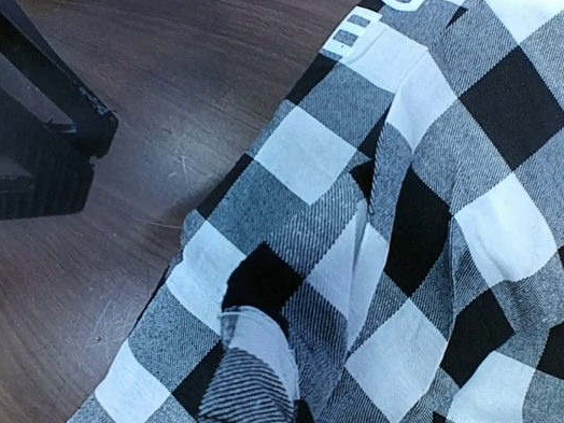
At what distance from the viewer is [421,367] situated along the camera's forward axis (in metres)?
0.12

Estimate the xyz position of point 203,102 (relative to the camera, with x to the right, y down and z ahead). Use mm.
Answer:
(-47, -66, 211)

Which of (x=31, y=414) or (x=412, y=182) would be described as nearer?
(x=412, y=182)

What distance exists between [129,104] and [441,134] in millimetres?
192

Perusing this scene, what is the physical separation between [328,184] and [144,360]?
124 millimetres

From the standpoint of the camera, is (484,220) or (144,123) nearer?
(484,220)

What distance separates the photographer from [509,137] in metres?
0.13

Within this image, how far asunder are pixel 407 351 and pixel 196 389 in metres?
0.10

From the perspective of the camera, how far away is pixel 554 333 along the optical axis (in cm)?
13.2

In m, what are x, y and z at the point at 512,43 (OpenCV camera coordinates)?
(0.098, -0.072, 0.122)

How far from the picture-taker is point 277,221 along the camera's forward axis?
17.1 cm

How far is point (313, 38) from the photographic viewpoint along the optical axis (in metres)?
0.20

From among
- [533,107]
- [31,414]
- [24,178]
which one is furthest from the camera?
[31,414]

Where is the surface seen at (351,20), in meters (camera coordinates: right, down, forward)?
(0.040, -0.108, 0.186)

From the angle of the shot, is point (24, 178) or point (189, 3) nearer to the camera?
point (24, 178)

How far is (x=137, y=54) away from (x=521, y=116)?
9.46 inches

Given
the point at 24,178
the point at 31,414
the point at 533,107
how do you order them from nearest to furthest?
1. the point at 24,178
2. the point at 533,107
3. the point at 31,414

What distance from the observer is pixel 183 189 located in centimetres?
20.3

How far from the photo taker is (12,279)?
224 millimetres

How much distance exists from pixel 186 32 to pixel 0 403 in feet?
1.08

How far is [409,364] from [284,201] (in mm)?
91

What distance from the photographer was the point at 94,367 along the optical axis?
0.20 meters

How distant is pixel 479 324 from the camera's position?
0.437 feet
